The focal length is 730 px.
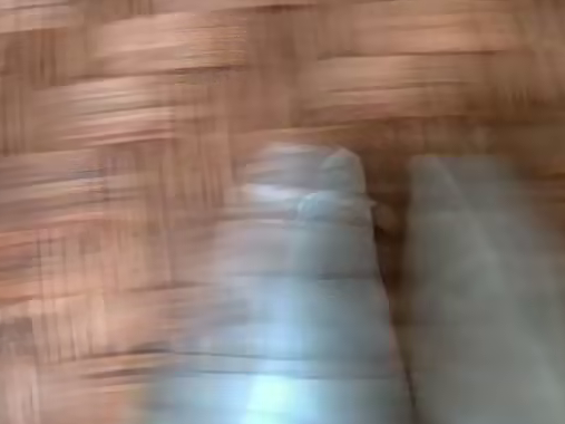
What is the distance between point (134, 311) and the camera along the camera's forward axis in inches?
5.01

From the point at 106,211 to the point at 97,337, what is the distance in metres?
0.023

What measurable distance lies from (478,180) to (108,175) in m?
0.067

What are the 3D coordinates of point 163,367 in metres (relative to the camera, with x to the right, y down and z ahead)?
(-0.020, 0.026, 0.123)

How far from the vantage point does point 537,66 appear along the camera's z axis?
14.0cm

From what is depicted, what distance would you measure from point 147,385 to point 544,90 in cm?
9.2

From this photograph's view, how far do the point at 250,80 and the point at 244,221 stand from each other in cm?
2.9

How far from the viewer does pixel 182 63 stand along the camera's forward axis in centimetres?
14.0

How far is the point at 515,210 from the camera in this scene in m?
0.124

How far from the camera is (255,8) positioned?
14.3cm

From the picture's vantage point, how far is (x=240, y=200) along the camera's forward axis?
0.130 meters

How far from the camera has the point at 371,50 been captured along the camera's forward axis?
14.0 centimetres

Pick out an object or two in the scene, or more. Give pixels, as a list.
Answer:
- lid [385, 1]

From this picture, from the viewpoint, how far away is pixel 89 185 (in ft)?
0.441

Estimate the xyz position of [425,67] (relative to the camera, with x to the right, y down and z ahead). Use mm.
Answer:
(28, -28, 139)
